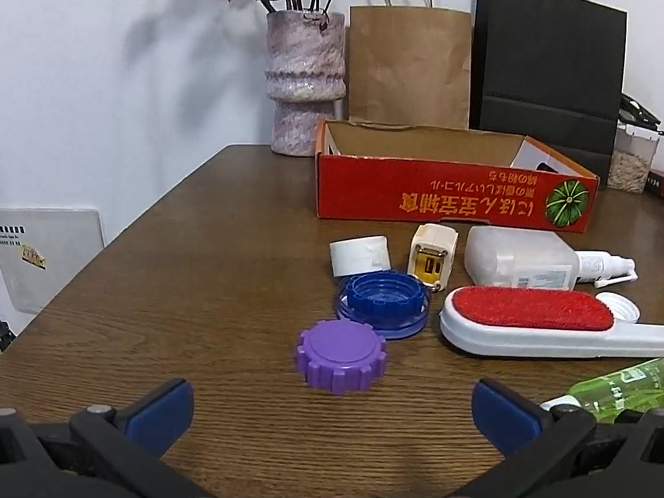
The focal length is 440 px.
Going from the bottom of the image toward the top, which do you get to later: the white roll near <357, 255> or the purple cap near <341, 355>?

the white roll

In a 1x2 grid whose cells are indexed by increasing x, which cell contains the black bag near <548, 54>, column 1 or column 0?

column 1

